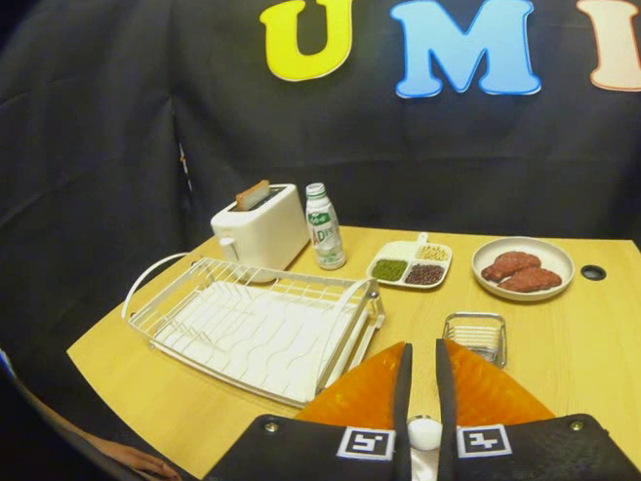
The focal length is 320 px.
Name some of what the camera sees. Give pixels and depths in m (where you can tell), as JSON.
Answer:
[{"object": "wooden table", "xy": [625, 362], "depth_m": 0.257}, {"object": "small bottle", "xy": [324, 227], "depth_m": 0.637}, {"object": "orange plate", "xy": [367, 396]}, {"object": "small wire basket", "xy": [475, 335]}, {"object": "white dish rack", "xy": [255, 325], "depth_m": 0.542}, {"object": "white toaster", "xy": [261, 225], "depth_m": 0.627}]

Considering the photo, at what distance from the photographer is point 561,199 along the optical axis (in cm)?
60.7

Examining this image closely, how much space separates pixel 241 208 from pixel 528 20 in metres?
0.800

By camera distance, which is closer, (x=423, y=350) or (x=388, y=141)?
(x=423, y=350)

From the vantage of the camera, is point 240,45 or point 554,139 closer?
point 554,139

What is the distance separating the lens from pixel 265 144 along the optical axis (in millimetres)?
912

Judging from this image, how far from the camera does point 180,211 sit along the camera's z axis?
3.733ft

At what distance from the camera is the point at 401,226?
858 mm

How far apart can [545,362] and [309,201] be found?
20.30 inches

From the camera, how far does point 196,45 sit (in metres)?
0.845

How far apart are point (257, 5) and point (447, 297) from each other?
1.036 meters

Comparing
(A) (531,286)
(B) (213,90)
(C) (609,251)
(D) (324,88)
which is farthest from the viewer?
(B) (213,90)

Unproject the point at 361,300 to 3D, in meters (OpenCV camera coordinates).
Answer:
(0.054, 0.098, 0.444)

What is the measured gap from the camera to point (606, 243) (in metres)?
0.534

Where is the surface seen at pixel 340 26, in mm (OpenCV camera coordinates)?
(-3, -613, 647)

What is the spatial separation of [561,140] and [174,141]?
47.93 inches

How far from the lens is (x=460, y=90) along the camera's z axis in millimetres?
608

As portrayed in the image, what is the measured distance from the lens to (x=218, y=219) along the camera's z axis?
0.630 m
